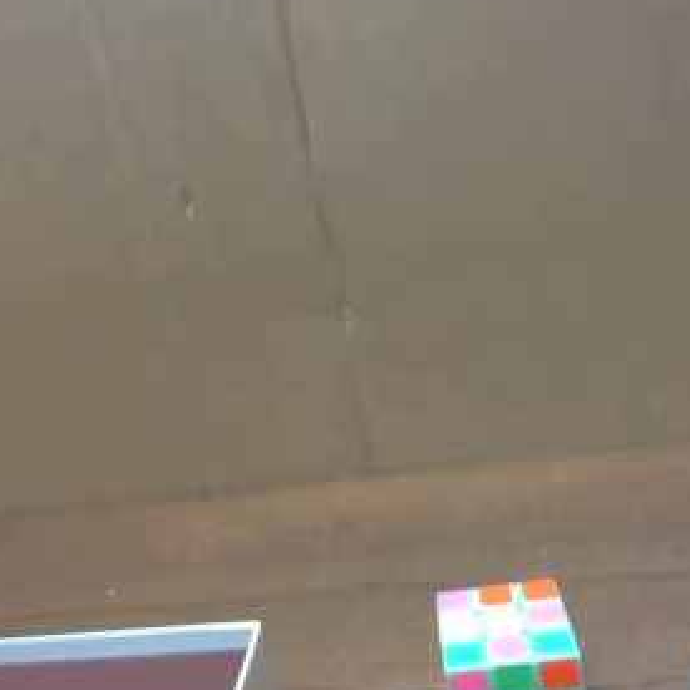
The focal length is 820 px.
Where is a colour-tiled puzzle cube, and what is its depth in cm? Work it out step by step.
Location: (510, 646)
Endpoints: (448, 685), (580, 666)
Span in the image = √((580 − 448)² + (685 − 666)²) = 133 px
True span ≈ 5.5 cm
Distance = focal length × true span ÷ span in the image = 820 × 5.5 ÷ 133 = 33.9 cm
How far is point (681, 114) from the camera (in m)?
0.523
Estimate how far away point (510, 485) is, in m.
0.597
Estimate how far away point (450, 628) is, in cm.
36.6
